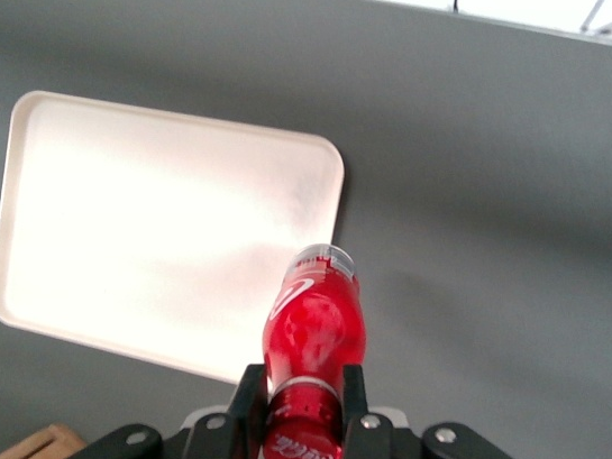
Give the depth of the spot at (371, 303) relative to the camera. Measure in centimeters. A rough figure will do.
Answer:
The spot at (371, 303) sits about 44 centimeters away.
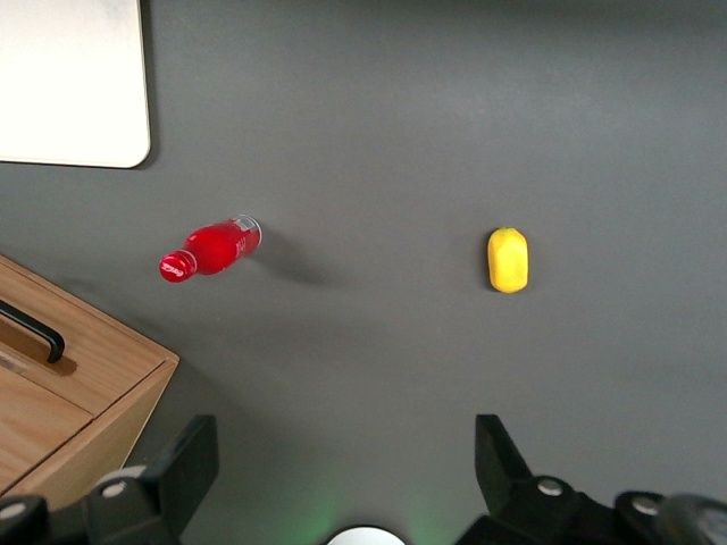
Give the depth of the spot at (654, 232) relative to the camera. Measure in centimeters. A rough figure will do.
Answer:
The spot at (654, 232) sits about 55 centimeters away.
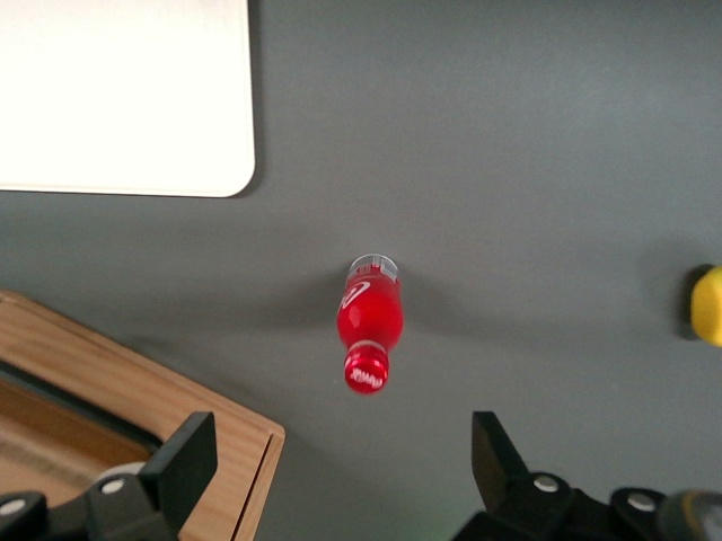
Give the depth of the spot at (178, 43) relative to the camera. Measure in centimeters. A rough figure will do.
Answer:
The spot at (178, 43) sits about 38 centimeters away.
